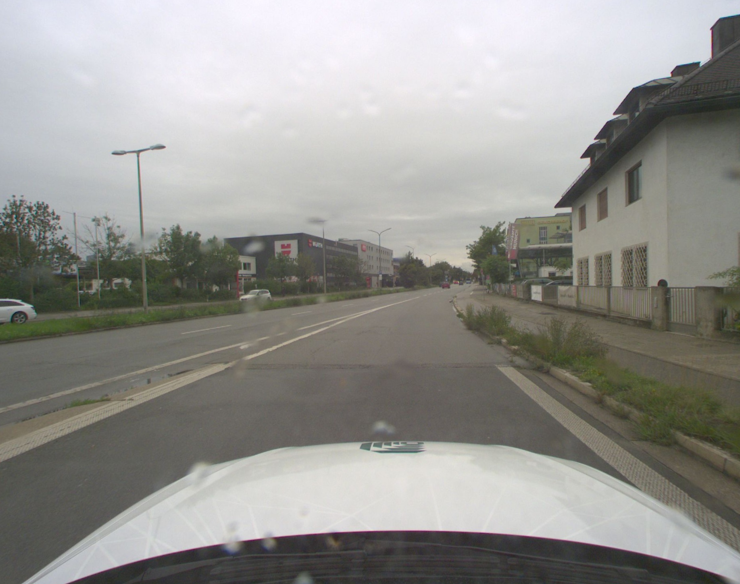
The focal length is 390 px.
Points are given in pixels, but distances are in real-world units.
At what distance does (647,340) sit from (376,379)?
6.85 metres

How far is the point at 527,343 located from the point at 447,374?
2167 mm

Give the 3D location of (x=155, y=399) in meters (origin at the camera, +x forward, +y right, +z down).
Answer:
(5.61, -2.98, 1.49)

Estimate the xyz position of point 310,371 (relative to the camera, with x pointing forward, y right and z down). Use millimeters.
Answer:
(7285, -1074, 1457)

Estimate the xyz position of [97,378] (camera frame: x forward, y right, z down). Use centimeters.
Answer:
(755, -505, 160)

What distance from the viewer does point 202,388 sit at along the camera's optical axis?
6.25 m

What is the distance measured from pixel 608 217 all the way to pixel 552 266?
51.8 m

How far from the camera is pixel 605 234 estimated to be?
726 inches

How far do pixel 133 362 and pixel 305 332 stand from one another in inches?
235

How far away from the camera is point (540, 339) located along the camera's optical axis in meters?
7.38

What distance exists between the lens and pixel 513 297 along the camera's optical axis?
31.5 meters

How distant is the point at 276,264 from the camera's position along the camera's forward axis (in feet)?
219

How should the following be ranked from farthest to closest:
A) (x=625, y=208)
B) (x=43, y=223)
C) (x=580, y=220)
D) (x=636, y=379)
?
(x=43, y=223)
(x=580, y=220)
(x=625, y=208)
(x=636, y=379)

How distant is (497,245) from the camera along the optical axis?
68.8m

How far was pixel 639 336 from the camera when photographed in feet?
31.7

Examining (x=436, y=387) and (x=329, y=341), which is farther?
(x=329, y=341)

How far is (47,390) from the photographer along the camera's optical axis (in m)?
6.80

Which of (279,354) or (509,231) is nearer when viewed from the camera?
(279,354)

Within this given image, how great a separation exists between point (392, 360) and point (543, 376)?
310 cm

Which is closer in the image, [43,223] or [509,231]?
[43,223]

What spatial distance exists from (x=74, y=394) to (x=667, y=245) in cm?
1561

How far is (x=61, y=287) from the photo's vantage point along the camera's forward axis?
34478 millimetres

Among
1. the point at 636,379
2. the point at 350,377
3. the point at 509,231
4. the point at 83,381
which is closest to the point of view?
the point at 636,379
